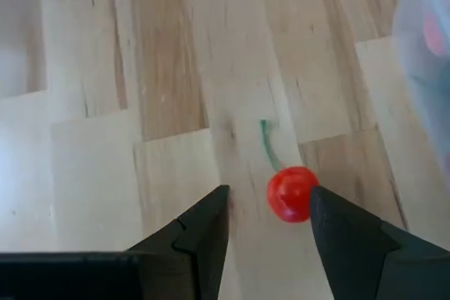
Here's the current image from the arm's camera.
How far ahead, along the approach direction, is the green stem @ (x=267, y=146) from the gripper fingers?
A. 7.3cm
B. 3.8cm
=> B
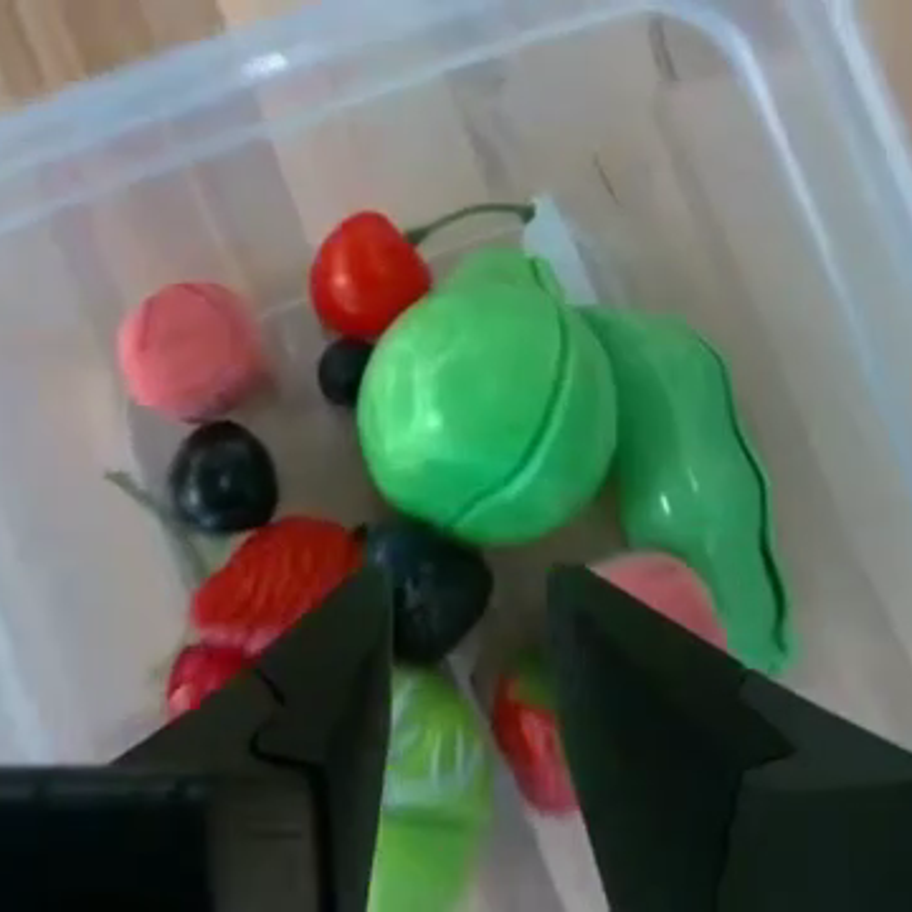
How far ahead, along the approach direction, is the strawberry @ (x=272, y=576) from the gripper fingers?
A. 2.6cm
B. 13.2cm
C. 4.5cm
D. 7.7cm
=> C
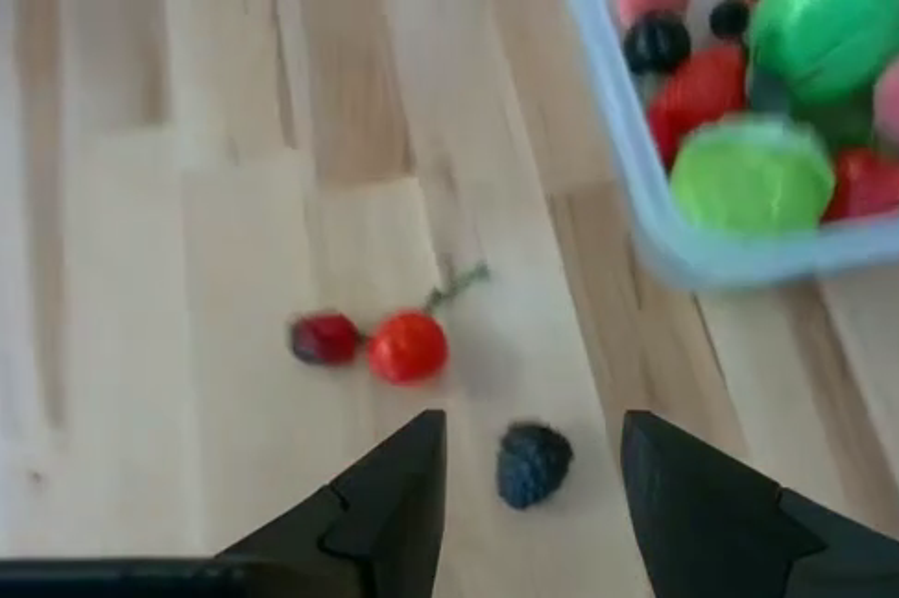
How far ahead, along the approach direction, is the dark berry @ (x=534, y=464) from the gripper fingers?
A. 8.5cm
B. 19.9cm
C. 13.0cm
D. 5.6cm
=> D
